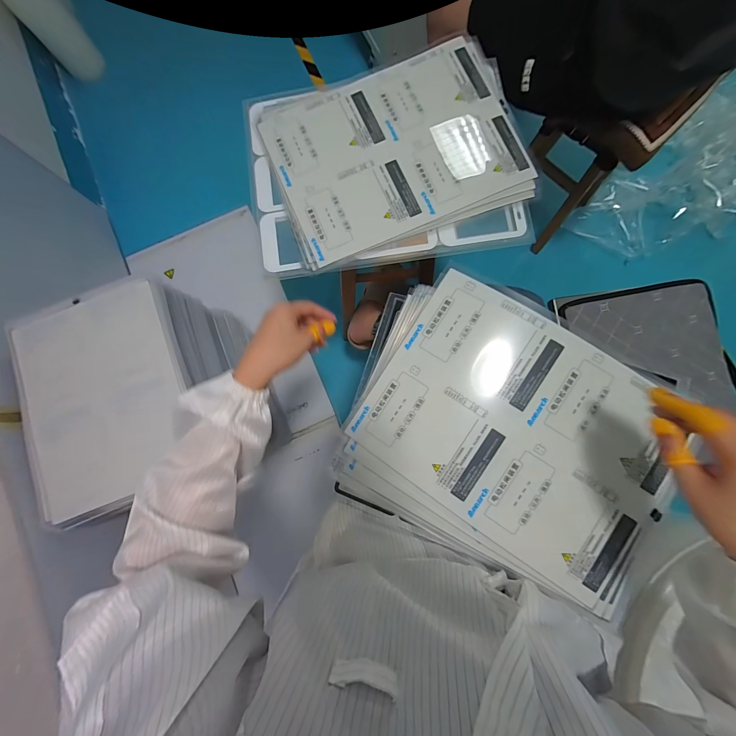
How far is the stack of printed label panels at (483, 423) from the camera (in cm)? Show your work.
Opposite edges: (372, 374), (660, 516)
Real span ≈ 42.1 cm
Span in pixels = sqrt((660 - 372)^2 + (516 - 374)^2) = 321 px
Focal length ≈ 310 px
Distance = focal length * real span / span in pixels = 310 * 42.1 / 321 = 40.7 cm
